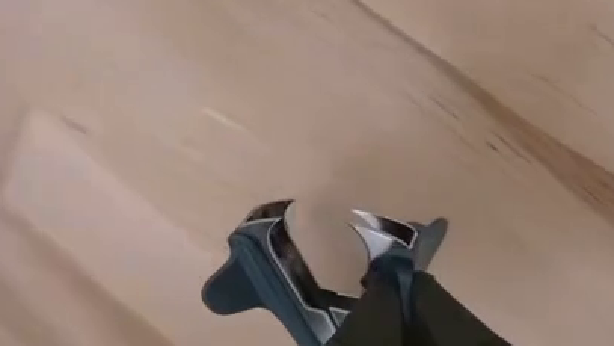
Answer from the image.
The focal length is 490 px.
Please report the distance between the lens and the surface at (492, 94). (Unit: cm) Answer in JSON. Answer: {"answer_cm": 12.6}
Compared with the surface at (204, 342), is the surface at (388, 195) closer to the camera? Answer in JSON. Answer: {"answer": true}
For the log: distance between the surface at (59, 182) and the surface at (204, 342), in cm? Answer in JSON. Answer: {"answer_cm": 7.9}
